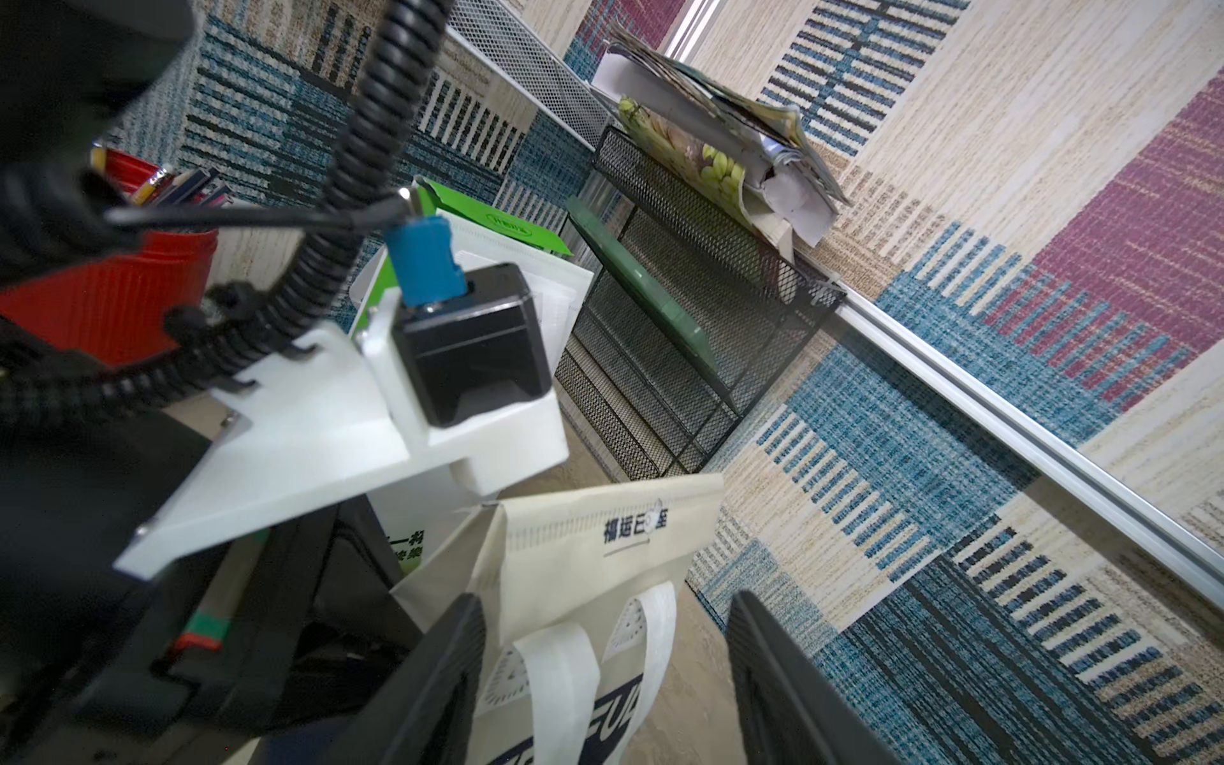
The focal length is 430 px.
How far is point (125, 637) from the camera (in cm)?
7.5
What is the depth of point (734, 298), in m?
0.566
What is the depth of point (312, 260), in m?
0.083
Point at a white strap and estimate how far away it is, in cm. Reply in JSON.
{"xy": [558, 657], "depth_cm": 12.7}
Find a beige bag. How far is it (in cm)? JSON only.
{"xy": [571, 564], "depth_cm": 12.8}
